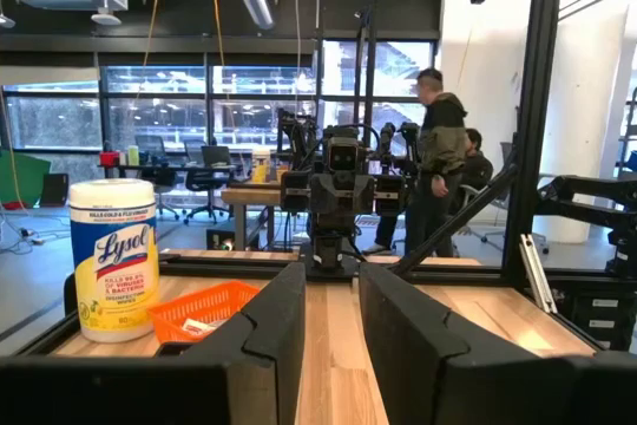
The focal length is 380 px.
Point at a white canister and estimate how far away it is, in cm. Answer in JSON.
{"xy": [112, 204], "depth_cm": 49.3}
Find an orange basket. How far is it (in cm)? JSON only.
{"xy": [211, 305], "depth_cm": 57.5}
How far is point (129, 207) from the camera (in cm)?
50.3
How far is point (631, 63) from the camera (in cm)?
368.1
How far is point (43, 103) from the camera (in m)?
4.786
